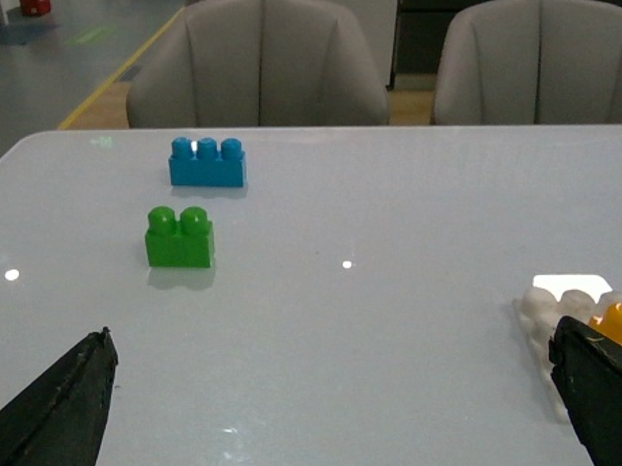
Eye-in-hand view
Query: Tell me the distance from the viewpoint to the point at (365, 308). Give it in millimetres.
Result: About 507 millimetres.
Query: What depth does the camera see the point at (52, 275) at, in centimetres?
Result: About 53 centimetres.
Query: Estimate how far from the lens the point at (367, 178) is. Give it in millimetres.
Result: About 741 millimetres.
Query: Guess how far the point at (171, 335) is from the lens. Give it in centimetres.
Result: About 47 centimetres.
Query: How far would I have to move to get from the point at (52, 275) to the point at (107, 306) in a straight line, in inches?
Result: About 3 inches.
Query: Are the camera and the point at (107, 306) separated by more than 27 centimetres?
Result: Yes.
